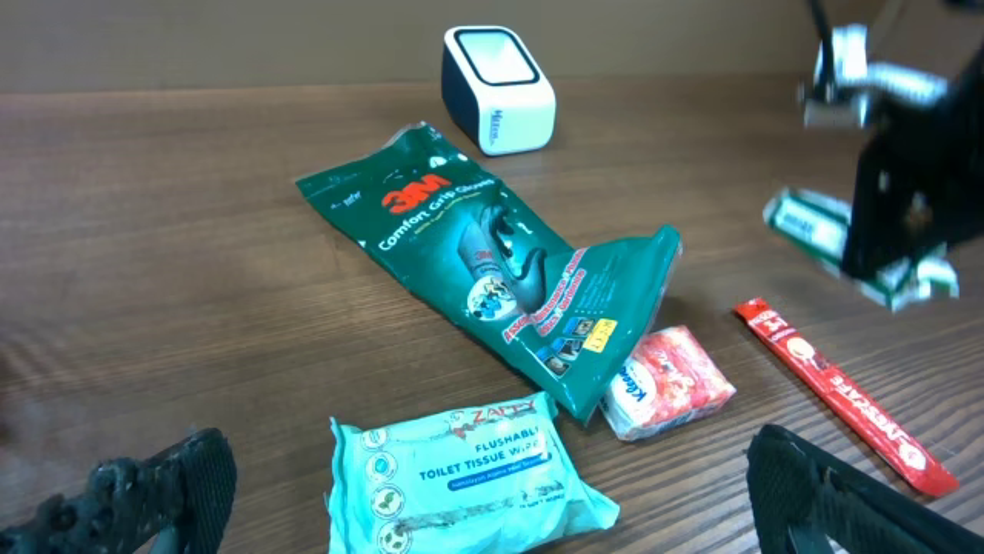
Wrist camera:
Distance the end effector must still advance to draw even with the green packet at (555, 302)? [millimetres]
213 millimetres
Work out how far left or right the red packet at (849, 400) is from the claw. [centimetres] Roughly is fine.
23 centimetres to the right
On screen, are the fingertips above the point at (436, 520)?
yes
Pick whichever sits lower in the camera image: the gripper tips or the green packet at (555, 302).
the gripper tips
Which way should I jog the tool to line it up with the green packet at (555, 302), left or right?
right
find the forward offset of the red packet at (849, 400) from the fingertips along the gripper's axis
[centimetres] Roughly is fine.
18 centimetres
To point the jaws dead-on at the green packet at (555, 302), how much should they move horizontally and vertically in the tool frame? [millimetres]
41 millimetres to the right, 84 millimetres down
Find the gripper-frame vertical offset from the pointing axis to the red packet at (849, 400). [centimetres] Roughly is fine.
14 centimetres down
